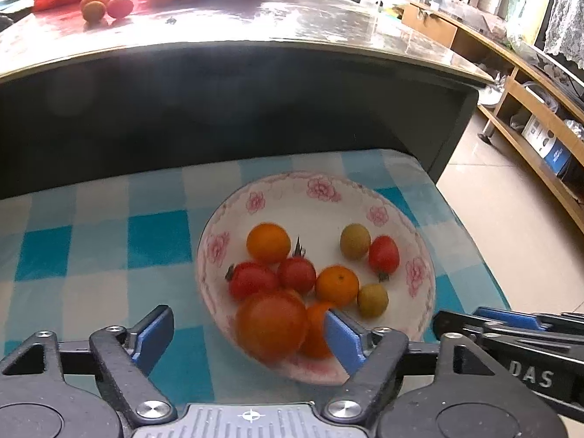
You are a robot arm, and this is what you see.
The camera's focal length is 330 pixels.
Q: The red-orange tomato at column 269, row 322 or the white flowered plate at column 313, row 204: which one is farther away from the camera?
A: the white flowered plate
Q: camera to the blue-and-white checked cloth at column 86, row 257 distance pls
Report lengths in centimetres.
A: ~26.0 centimetres
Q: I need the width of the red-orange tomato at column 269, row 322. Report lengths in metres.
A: ~0.042 metres
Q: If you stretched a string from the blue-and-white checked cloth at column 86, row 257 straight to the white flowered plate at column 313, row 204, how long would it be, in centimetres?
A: ~20.9 centimetres
